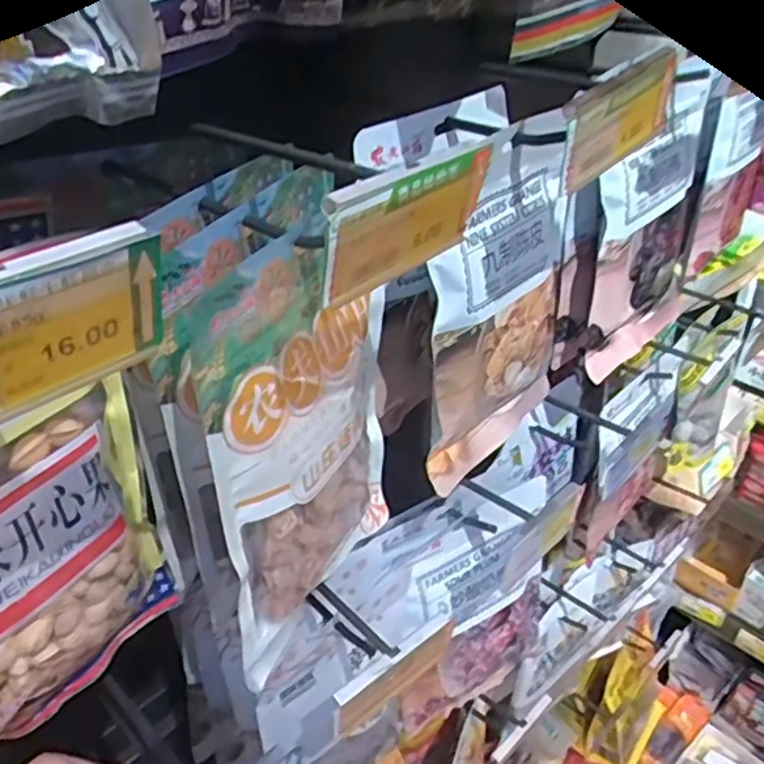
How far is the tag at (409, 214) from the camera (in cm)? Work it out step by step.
Edges: (324, 306), (494, 142)
Physical size ≈ 8.7 cm
Apparent size = sqrt((494 - 324)^2 + (306 - 142)^2) = 236 px
Focal length ≈ 740 px
Depth = focal length * physical size / apparent size = 740 * 8.7 / 236 = 27.3 cm
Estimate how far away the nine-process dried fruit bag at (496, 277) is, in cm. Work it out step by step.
Edges: (559, 109), (438, 494)
Physical size ≈ 25.3 cm
Apparent size = sqrt((559 - 438)^2 + (494 - 109)^2) = 404 px
Depth = focal length * physical size / apparent size = 740 * 25.3 / 404 = 46.3 cm
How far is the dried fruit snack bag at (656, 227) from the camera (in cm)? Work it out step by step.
Edges: (701, 70), (594, 383)
Physical size ≈ 26.0 cm
Apparent size = sqrt((701 - 594)^2 + (383 - 70)^2) = 331 px
Depth = focal length * physical size / apparent size = 740 * 26.0 / 331 = 58.1 cm
